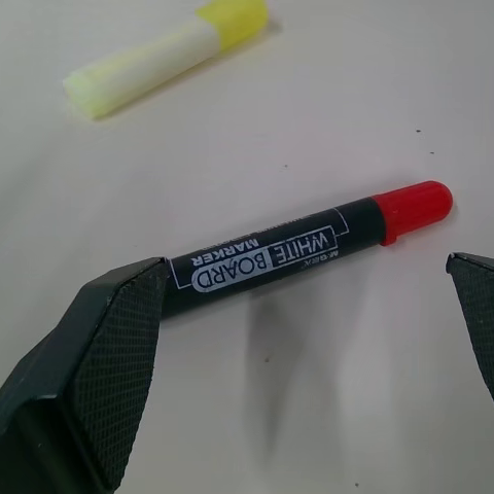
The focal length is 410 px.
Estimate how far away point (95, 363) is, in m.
0.062
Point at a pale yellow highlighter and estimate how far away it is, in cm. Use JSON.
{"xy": [99, 87], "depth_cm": 16.6}
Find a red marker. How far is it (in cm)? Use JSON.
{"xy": [234, 267], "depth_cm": 12.8}
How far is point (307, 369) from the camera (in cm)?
12.3
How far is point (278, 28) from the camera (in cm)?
20.7
